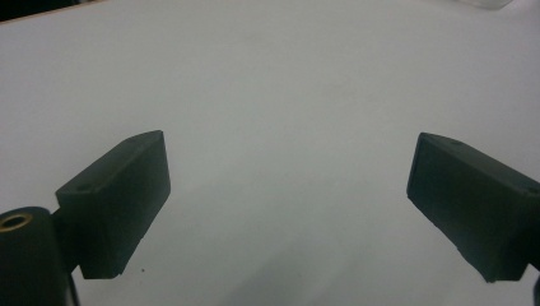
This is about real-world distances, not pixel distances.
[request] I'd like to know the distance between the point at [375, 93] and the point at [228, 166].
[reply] approximately 141 mm
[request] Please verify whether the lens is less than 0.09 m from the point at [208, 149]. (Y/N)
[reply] N
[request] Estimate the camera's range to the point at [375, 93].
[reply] approximately 234 mm
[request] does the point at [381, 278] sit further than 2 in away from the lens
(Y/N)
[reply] Y
